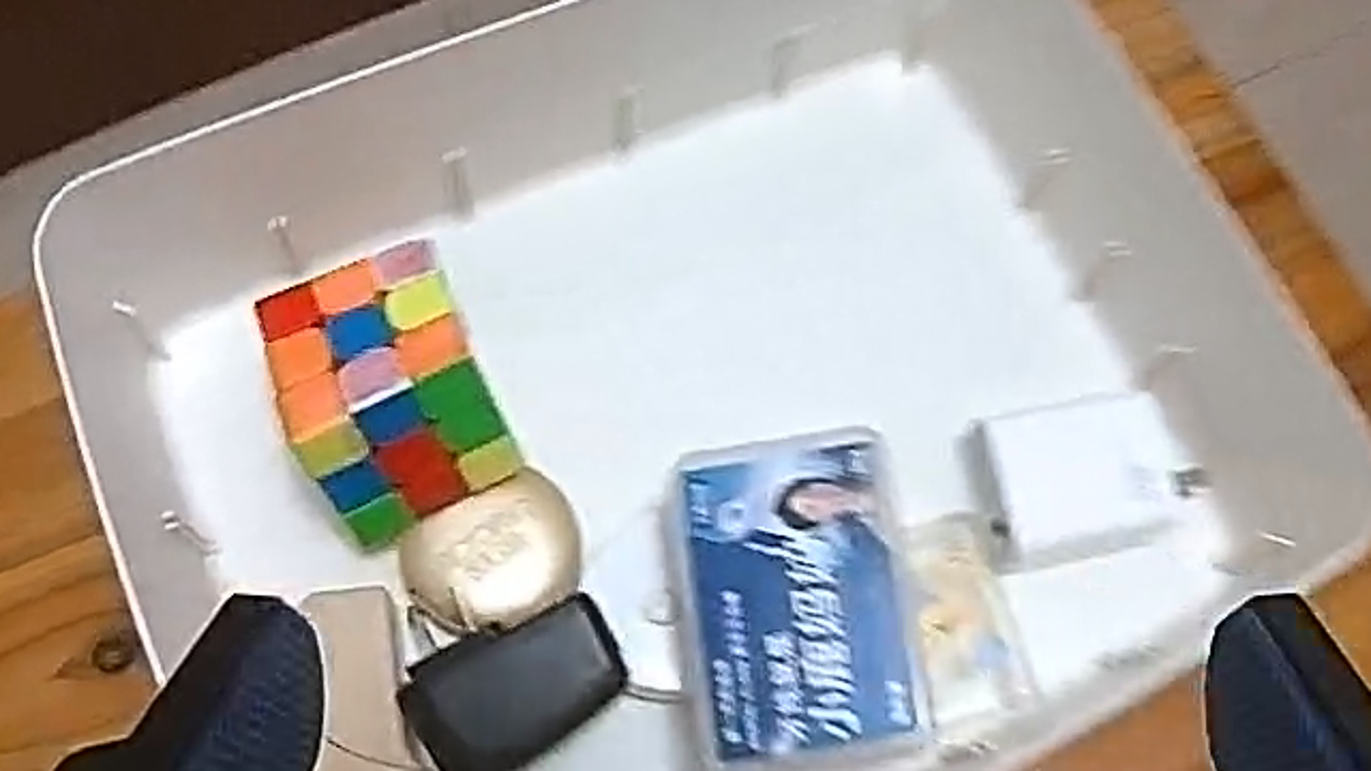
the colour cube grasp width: 2.0 inches
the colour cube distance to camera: 12.5 inches
